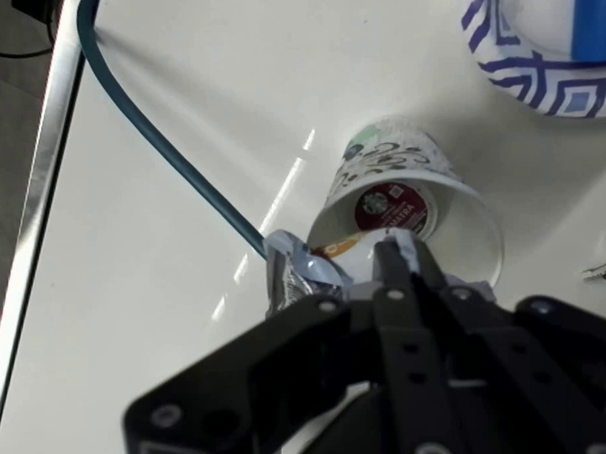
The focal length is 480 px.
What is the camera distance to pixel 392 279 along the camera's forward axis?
0.456ft

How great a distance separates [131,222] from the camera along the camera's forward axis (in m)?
0.36

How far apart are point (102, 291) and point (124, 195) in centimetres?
9.9

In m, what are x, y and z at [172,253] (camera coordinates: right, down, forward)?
(-0.099, 0.020, 0.370)

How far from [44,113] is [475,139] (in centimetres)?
31.8

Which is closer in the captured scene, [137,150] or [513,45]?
[513,45]

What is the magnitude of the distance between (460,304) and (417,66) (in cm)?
19.6

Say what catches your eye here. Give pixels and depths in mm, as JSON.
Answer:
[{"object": "counter", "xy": [104, 330], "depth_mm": 422}, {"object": "coffee cup", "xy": [391, 149], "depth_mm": 231}, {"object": "dark red coffee-pod lid", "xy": [392, 208], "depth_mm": 268}]

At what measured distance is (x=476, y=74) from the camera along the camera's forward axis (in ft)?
0.92

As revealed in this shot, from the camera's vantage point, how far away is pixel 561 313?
0.381 feet

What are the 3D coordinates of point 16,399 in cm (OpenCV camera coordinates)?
(-28.4, 17.2, 48.6)

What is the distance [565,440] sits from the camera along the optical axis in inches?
2.79

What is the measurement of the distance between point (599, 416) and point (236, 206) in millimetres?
283

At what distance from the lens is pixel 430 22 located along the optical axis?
0.27m

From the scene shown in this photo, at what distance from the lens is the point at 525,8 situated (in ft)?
0.84

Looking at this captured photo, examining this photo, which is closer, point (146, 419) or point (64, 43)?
point (146, 419)

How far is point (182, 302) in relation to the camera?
0.40 m

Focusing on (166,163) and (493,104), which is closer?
(493,104)
